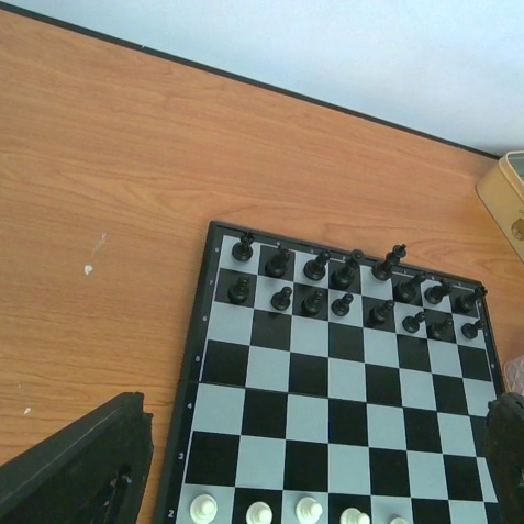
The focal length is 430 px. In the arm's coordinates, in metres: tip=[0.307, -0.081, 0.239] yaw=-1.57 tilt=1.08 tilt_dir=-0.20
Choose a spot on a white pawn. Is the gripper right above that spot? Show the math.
White pawn: pixel (203, 508)
Going straight down, the gripper lands at: (200, 510)
Error right in the image ≈ 0.002 m
Error up in the image ≈ 0.002 m
Image right, in the arm's axes = (cos(yaw), sin(yaw)) = (cos(-1.57), sin(-1.57)) = (0.001, -1.000)
Image up, in the arm's axes = (-sin(yaw), cos(yaw)) = (1.000, 0.001)
Move = error right · image right + error up · image up = 0.002 · (0.001, -1.000) + 0.002 · (1.000, 0.001) = (0.002, -0.002) m
New position = tip + move = (0.307, -0.081) + (0.002, -0.002) = (0.309, -0.083) m
Length of the move = √(0.002² + (-0.002)²) = 0.003 m
Lined up (within 0.02 m)? 0.003 < 0.02, so yes
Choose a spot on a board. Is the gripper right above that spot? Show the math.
Board: pixel (347, 411)
Going straight down, the gripper lands at: (200, 510)
Error right in the image ≈ 0.100 m
Error up in the image ≈ 0.071 m
Image right, in the arm's axes = (cos(yaw), sin(yaw)) = (cos(-1.57), sin(-1.57)) = (0.001, -1.000)
Image up, in the arm's axes = (-sin(yaw), cos(yaw)) = (1.000, 0.001)
Move = error right · image right + error up · image up = 0.100 · (0.001, -1.000) + 0.071 · (1.000, 0.001) = (0.071, -0.100) m
New position = tip + move = (0.307, -0.081) + (0.071, -0.100) = (0.378, -0.181) m
Length of the move = √(0.071² + (-0.100)²) = 0.123 m
Lined up (within 0.02 m)? 0.123 ≥ 0.02, so no
